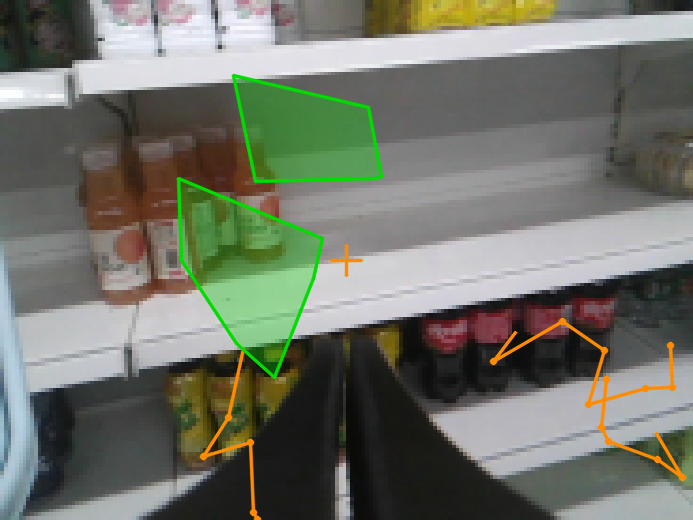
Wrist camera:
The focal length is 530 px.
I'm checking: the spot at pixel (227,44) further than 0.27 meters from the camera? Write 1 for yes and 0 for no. 1
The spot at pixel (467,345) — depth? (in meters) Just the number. 0.913
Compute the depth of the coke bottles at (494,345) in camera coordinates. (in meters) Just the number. 0.899
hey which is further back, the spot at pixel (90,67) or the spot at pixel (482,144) spot at pixel (482,144)
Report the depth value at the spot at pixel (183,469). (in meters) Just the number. 0.823
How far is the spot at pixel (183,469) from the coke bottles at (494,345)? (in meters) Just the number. 0.531
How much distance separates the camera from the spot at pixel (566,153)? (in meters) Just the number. 1.056
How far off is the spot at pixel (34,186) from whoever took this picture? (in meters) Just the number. 0.842
